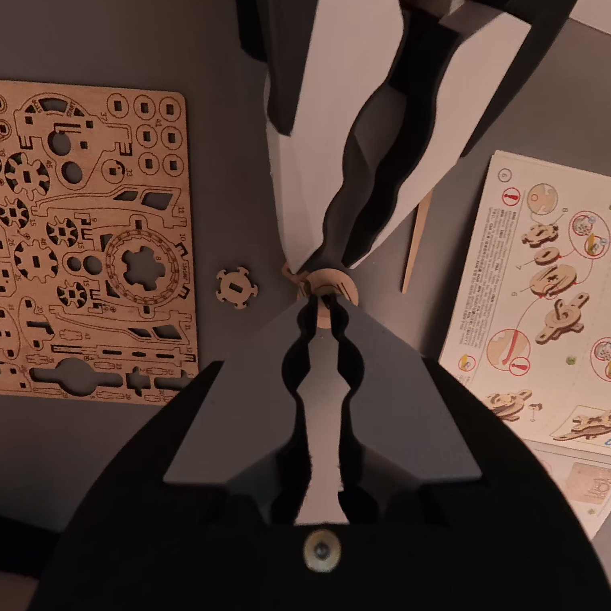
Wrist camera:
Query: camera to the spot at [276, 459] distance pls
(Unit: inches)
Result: It's 2.6 inches away.
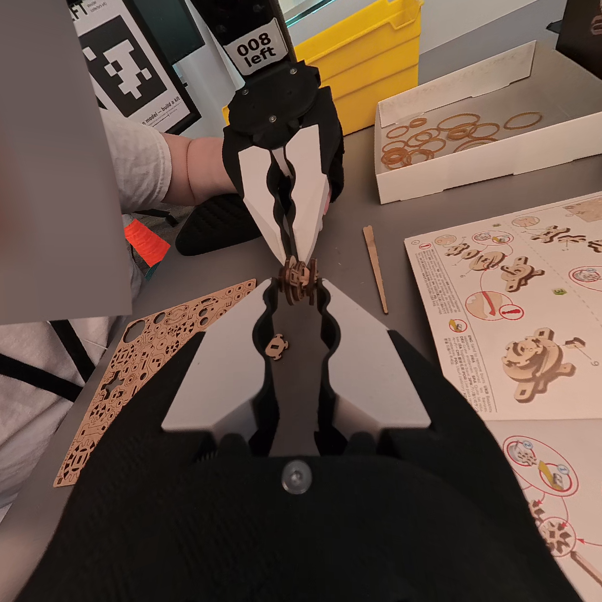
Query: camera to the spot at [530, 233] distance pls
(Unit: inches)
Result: It's 6.8 inches away.
